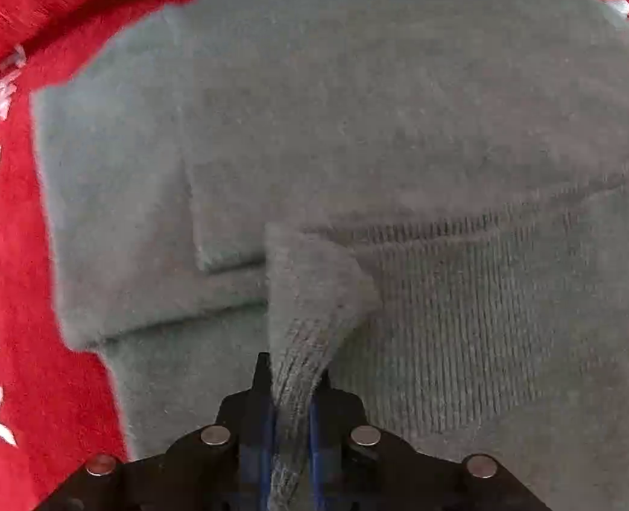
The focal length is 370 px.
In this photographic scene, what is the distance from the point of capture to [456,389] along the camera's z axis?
0.423ft

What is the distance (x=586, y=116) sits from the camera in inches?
6.27

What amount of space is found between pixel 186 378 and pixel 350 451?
8.3 centimetres

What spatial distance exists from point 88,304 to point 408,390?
0.14 meters

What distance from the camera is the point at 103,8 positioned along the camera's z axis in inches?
7.53

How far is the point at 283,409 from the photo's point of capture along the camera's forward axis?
10.1cm

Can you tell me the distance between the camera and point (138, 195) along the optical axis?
0.16m

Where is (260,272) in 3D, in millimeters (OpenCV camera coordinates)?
(-21, 7, 142)

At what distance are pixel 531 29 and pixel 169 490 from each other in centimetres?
28.4

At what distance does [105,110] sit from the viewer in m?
0.17

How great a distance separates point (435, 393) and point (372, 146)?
0.10 metres

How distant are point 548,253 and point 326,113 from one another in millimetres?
119

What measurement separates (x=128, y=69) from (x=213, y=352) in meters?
0.17

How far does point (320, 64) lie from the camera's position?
0.551 feet

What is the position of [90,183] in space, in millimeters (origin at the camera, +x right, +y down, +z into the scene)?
(-113, -38, 162)

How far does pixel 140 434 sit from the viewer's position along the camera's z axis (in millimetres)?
129

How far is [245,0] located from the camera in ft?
0.60

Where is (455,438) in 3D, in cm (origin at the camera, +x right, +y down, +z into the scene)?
(5.5, 7.0, 12.3)
